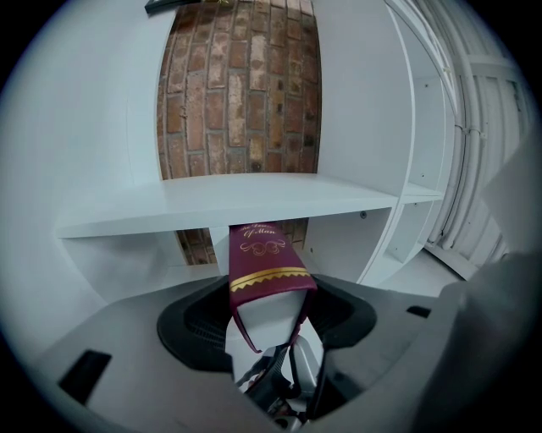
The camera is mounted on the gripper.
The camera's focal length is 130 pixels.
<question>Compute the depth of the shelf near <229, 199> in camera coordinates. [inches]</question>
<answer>Roughly 4.2 in from the viewpoint.</answer>
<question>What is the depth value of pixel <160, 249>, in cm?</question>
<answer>29.2 cm, roughly.</answer>
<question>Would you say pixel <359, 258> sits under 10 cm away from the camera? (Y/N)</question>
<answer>N.</answer>
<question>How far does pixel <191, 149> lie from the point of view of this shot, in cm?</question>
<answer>It's about 29.5 cm away.</answer>
